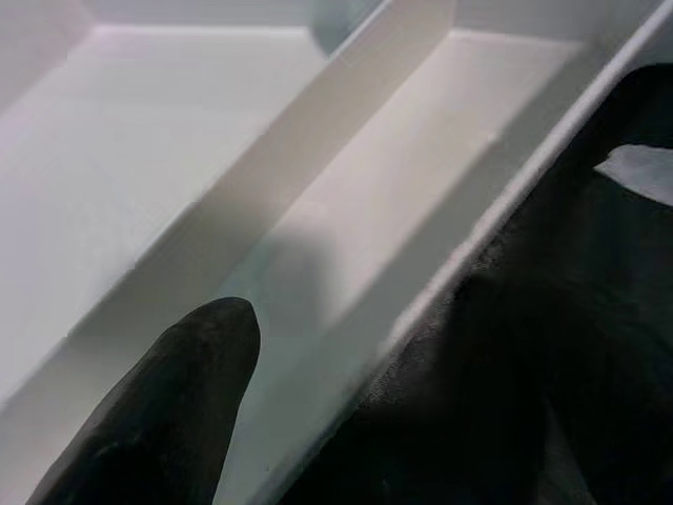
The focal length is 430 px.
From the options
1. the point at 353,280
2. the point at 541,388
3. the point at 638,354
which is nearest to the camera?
the point at 638,354

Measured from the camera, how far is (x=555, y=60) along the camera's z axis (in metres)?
0.148

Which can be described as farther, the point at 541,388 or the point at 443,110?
the point at 443,110

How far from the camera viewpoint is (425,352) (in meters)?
0.105

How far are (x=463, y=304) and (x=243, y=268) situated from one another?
7.3cm

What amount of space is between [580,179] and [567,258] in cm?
2.4

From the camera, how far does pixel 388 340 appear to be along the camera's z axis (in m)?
0.088

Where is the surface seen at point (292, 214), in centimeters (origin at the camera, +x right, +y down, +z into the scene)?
(-1.6, -1.4, 14.6)

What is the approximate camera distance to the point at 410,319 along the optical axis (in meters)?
0.089

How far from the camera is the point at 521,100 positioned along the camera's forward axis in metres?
0.147

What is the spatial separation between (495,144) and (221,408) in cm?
11.8

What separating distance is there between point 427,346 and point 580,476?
0.040m

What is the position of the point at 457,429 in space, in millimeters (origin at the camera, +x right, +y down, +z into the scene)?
(27, 40, 98)

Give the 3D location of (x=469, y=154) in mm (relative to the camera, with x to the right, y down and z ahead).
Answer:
(44, -34, 144)

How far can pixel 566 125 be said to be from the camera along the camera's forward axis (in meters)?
0.109

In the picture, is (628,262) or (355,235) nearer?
(628,262)

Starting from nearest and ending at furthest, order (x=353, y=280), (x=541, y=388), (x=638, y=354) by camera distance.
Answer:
1. (x=638, y=354)
2. (x=541, y=388)
3. (x=353, y=280)

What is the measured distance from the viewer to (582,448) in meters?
0.073

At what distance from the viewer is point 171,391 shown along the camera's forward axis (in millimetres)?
64

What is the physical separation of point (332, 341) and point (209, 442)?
2.22 inches

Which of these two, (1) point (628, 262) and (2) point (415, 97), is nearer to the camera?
(1) point (628, 262)

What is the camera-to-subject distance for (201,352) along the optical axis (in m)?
0.072
